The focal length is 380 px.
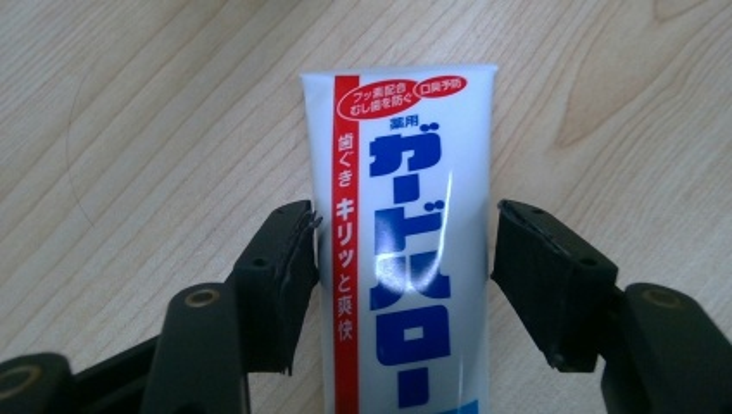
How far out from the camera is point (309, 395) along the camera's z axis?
0.117 metres

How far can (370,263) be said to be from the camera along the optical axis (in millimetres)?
94

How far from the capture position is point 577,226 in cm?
12.0

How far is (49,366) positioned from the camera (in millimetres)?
53

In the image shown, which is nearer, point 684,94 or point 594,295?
point 594,295

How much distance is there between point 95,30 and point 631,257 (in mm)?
197

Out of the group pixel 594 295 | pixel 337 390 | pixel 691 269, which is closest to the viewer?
pixel 594 295

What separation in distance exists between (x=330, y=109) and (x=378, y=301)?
56mm

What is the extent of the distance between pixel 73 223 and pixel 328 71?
9.9 cm

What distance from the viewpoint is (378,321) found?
90 mm

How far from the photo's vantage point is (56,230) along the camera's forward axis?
0.124 metres

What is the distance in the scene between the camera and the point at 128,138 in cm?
12.7

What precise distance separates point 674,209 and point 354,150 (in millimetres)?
106

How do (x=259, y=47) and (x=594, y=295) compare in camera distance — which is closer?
(x=594, y=295)

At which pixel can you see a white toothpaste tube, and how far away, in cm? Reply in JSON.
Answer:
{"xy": [406, 214], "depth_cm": 9.8}

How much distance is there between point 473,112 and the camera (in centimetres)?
10.9

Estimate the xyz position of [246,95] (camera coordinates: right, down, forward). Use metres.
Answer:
(-0.040, -0.038, 0.127)

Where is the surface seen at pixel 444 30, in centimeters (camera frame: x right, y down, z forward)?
(2.8, -6.0, 12.8)
